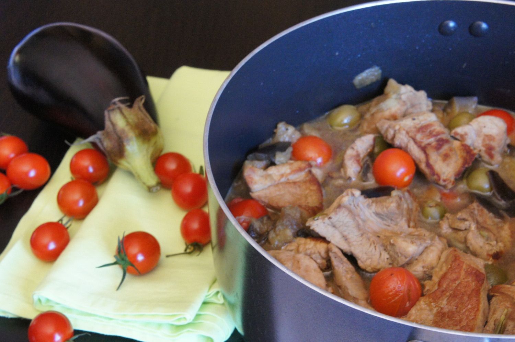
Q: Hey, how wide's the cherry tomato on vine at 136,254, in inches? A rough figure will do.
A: Approximately 1 inch.
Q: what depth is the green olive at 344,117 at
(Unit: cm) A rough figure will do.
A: The green olive at 344,117 sits about 56 centimeters away.
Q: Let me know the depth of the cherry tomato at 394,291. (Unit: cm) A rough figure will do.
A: The depth is 43 centimeters.
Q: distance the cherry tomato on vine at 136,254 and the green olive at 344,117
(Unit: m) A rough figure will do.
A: Looks like 0.17 meters.
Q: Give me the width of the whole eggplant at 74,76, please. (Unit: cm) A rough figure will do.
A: Looks like 9 centimeters.
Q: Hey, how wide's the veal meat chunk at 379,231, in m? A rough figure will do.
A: Looks like 0.05 meters.
